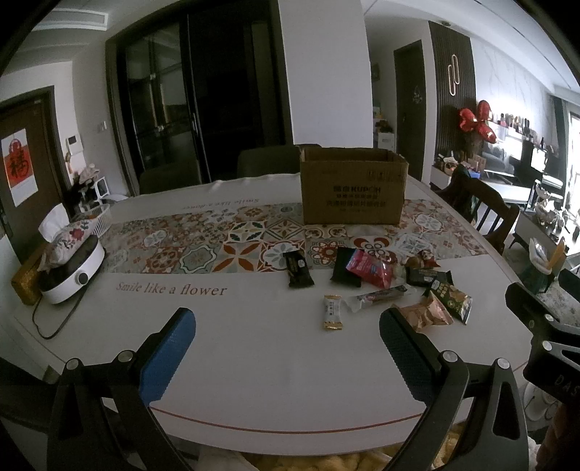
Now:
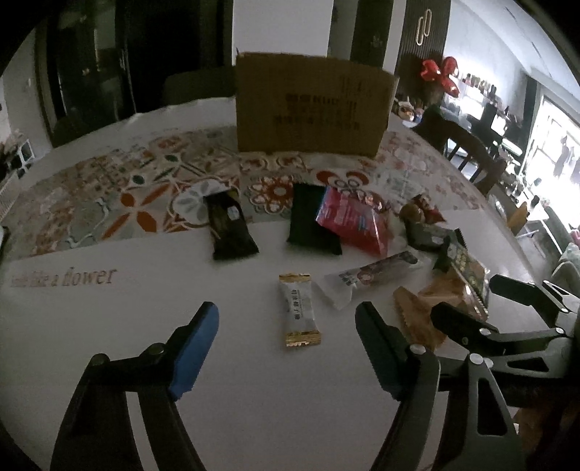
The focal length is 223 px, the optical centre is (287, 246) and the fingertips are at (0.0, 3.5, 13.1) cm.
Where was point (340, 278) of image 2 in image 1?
[356, 298]
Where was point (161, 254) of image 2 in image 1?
[257, 282]
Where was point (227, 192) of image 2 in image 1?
[297, 251]
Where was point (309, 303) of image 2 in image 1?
[338, 308]
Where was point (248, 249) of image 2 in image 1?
[309, 283]
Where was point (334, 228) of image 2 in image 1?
[356, 272]
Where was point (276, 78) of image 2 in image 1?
[326, 176]
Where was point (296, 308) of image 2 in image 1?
[331, 310]
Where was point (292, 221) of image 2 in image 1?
[334, 269]
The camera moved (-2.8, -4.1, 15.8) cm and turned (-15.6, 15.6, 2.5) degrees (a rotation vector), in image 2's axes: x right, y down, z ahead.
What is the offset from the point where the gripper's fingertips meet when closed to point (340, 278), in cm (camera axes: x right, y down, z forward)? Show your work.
Match in image 1: (356, 298)
Lens distortion: too large to triangulate
Depth by eye: about 17.2 cm
Right of the camera: about 4.2 cm
Down from the camera: about 2.6 cm
Offset = (right, down, depth) - fingertips = (4.2, 2.6, 17.2) - (0.0, 3.5, 13.1) = (4.2, -0.9, 4.1) cm
Is that point where the fingertips would close? no
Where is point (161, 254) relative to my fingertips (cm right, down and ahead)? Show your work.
Match in image 1: (257, 282)
Lens distortion: too large to triangulate
Depth by eye: about 18.9 cm
Right of the camera: about -12.0 cm
Down from the camera: about 0.7 cm
Offset = (right, down, depth) - fingertips = (-12.0, 0.7, 18.9) - (0.0, 3.5, 13.1) = (-12.0, -2.8, 5.8) cm
Is that point where the fingertips would close? no
